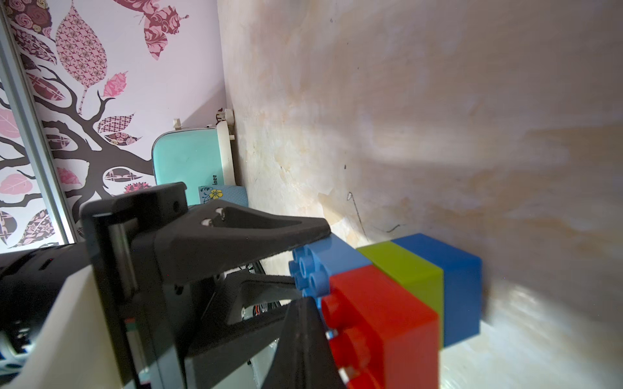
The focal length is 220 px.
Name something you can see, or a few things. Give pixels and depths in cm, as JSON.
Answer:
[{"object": "darker blue brick", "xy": [462, 286], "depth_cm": 8.7}, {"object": "lime brick", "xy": [404, 269], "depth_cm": 8.6}]

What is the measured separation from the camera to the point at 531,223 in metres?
0.075

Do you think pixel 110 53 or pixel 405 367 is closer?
pixel 405 367

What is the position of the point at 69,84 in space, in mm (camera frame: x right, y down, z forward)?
(-572, -233, 532)

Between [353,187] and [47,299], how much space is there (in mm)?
169

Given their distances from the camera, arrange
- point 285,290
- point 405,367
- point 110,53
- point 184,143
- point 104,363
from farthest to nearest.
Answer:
point 110,53 > point 184,143 > point 285,290 > point 104,363 > point 405,367

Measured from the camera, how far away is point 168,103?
24.27 inches

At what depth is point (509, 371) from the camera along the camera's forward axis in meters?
0.087

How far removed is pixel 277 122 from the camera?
11.08 inches

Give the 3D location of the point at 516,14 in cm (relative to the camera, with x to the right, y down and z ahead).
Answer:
(7.0, -5.3, 7.1)

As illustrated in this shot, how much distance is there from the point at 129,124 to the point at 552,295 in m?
0.786

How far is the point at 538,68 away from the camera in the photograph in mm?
69

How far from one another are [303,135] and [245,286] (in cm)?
13.9

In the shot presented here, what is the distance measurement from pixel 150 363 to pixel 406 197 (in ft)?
0.464

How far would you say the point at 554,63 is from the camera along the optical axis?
0.066 metres

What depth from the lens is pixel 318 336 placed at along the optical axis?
0.233 feet

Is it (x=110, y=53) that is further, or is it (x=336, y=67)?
(x=110, y=53)

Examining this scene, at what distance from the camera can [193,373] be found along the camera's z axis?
96 millimetres
